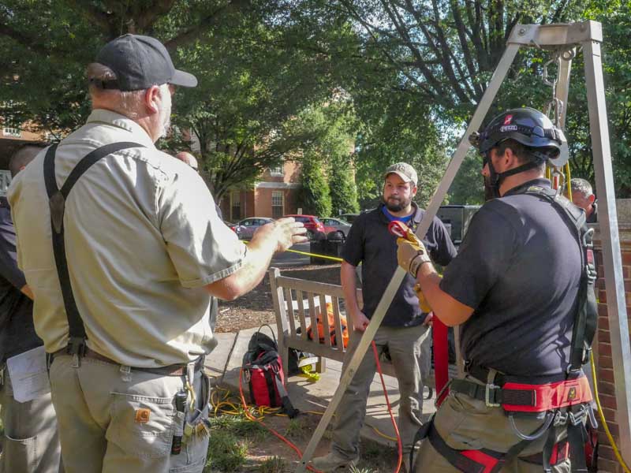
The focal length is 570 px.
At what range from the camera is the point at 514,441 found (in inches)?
82.1

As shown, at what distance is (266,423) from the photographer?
4.66m

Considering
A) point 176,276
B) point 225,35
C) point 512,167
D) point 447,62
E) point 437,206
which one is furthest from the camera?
point 447,62

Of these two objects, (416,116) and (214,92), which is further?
(416,116)

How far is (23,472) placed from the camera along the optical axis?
9.34 feet

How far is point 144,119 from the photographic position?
1937mm

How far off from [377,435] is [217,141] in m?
22.9

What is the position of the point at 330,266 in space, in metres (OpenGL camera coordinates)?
(0.52, -0.99, -19.09)

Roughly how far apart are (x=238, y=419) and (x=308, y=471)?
963 millimetres

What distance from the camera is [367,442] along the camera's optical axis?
431cm

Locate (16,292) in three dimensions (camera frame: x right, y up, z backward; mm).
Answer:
(-1546, -291, -2943)

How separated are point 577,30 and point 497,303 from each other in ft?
4.22

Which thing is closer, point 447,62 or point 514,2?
point 514,2

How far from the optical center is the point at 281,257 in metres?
24.3

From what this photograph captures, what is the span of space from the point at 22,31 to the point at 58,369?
886cm

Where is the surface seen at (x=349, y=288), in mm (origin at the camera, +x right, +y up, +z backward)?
(254, -388, -4215)

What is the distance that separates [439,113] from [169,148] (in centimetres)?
1087

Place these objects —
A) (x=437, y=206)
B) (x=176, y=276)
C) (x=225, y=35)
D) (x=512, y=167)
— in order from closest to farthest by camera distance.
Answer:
(x=176, y=276) → (x=512, y=167) → (x=437, y=206) → (x=225, y=35)

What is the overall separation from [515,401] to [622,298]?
653 millimetres

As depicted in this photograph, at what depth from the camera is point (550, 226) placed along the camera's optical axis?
6.76 feet

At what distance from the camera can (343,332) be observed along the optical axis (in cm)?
530

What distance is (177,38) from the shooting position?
8734 millimetres
